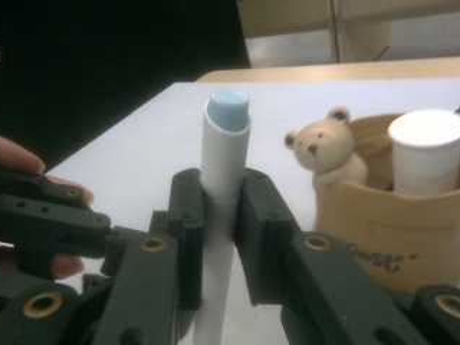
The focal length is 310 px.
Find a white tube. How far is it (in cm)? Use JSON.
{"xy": [427, 151], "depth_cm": 12.4}
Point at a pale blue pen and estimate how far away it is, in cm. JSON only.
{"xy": [224, 151], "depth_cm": 8.4}
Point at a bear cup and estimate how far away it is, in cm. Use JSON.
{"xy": [404, 216], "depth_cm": 13.7}
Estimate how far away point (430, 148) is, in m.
0.123
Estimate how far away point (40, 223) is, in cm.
12.7
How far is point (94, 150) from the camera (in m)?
0.508
